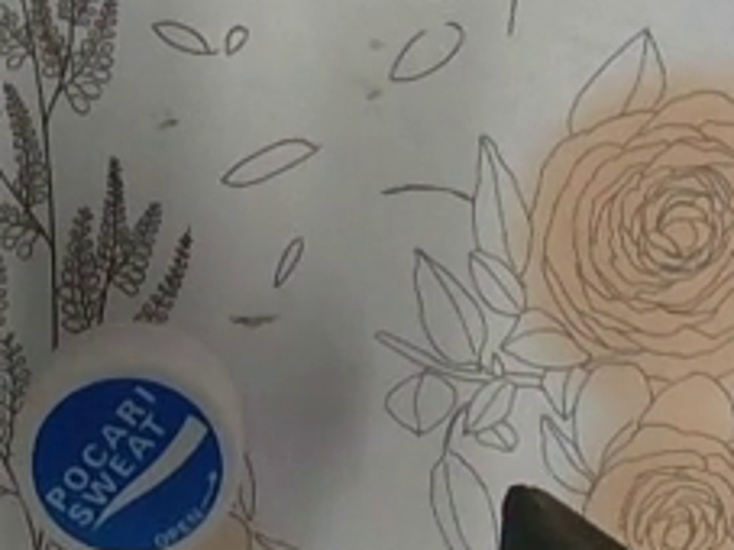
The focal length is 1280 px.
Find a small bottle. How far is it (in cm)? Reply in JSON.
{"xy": [130, 428], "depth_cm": 16.1}
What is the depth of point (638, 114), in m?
0.168
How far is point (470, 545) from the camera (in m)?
0.185
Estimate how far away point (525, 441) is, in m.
0.181
